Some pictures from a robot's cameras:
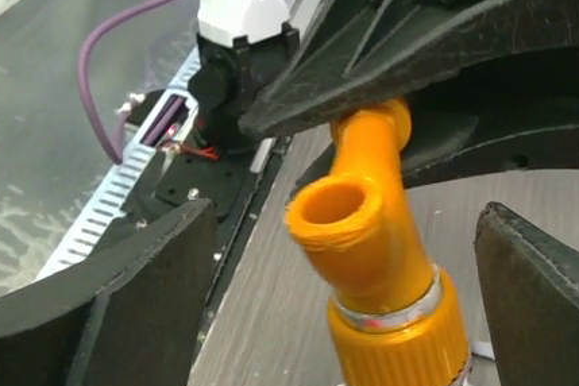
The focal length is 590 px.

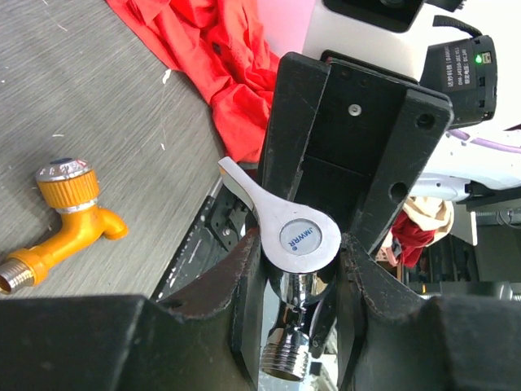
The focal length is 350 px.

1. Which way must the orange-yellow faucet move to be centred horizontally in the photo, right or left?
Right
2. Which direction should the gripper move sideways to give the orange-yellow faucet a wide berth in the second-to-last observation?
Left
